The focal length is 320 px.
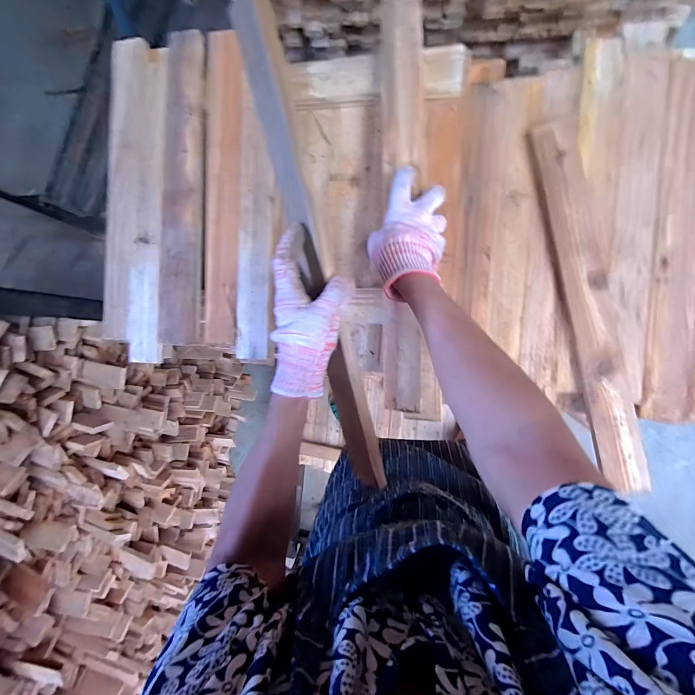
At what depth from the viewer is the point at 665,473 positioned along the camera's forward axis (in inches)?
54.34

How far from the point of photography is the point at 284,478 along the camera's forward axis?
0.350m

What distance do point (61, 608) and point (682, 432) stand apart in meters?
2.175

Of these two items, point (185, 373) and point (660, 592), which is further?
point (185, 373)

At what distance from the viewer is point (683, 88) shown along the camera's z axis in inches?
17.04

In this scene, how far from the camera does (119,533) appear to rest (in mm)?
860

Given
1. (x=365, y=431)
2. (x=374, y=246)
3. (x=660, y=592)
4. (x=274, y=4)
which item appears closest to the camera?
(x=660, y=592)

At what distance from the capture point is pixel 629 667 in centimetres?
14.6

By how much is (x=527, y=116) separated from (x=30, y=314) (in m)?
1.001

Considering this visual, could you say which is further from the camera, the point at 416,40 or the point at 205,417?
the point at 205,417

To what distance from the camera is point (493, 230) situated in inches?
19.22

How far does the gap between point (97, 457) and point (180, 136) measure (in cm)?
77.3

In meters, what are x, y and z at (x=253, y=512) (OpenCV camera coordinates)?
(-0.094, 0.164, 0.320)

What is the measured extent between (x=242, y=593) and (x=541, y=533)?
0.240 m

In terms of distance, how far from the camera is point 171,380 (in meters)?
1.030

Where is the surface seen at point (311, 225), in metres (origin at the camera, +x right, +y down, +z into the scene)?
(-0.038, -0.126, 0.331)

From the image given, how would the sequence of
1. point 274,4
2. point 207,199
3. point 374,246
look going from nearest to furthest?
1. point 374,246
2. point 207,199
3. point 274,4

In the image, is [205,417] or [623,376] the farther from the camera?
[205,417]

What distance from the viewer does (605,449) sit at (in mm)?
444

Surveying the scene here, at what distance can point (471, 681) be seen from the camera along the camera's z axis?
0.187m

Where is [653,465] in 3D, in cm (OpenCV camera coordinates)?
(131.2, 50.6, 140.7)

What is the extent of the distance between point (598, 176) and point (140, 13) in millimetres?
2180

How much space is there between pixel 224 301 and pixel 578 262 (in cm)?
51.6
